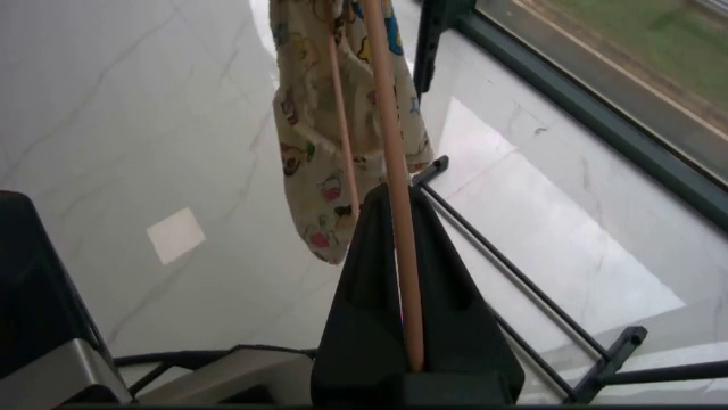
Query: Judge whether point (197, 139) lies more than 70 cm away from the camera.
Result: yes
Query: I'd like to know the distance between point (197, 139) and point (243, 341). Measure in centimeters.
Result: 74.4 cm
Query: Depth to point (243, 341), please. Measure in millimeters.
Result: 1002 mm
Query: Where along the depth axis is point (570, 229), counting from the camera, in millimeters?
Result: 1116 mm
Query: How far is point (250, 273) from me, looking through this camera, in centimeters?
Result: 109.5 cm
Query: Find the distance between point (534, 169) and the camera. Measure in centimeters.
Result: 121.3 cm
